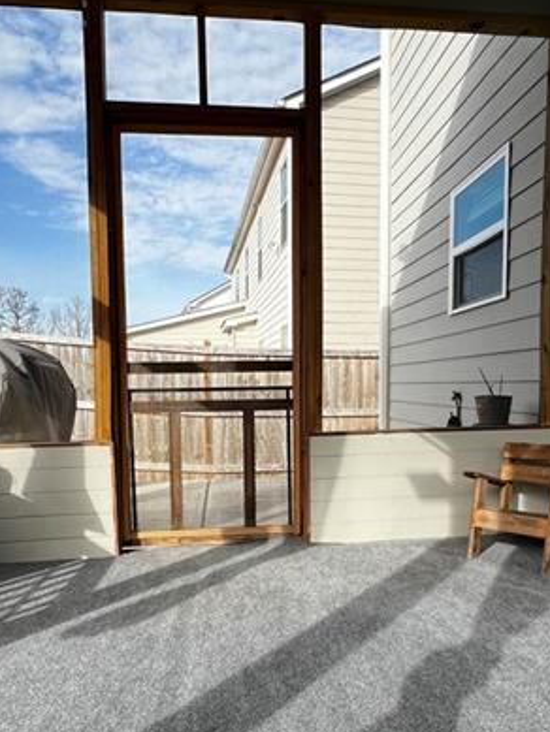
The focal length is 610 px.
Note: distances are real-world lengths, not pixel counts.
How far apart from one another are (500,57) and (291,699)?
417 centimetres

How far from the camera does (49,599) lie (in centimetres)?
253

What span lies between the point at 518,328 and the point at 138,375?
234 cm

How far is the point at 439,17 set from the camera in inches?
134

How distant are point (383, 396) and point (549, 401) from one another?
5.13 ft

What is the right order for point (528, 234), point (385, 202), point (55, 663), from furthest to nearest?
point (385, 202)
point (528, 234)
point (55, 663)

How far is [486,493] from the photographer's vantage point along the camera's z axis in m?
3.41

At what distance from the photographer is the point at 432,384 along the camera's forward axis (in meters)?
5.21

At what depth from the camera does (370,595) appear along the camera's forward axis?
2.47 m

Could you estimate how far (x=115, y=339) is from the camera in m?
3.25

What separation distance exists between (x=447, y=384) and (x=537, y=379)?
137 centimetres

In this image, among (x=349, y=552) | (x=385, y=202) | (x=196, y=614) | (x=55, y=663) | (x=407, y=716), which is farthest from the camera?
(x=385, y=202)

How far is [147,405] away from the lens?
3.33m

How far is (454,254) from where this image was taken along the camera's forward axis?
4905 millimetres

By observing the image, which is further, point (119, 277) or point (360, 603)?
point (119, 277)

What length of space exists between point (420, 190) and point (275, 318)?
2857 millimetres

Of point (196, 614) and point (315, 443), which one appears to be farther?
point (315, 443)

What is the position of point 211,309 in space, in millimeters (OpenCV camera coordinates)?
(-342, -287, 3426)

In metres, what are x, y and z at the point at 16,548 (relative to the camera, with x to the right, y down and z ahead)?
(-1.32, 0.95, 3.09)

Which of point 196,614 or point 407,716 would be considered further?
point 196,614

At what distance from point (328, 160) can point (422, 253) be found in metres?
1.15

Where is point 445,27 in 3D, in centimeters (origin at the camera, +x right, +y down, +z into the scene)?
(90, -176, 342)

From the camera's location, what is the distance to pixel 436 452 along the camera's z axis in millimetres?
3336
